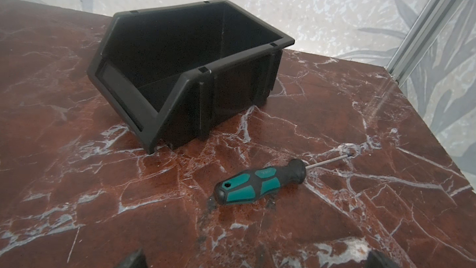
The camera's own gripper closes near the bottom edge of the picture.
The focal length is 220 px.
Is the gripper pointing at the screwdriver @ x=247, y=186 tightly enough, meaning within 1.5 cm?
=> no
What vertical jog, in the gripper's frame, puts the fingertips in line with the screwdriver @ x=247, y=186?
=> down 2.8 cm
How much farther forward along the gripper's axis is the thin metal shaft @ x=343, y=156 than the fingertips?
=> 15.5 cm
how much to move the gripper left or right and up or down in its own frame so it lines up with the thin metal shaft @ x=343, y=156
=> right 10.6 cm; down 4.9 cm
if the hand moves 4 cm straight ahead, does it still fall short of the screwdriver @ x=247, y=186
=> yes
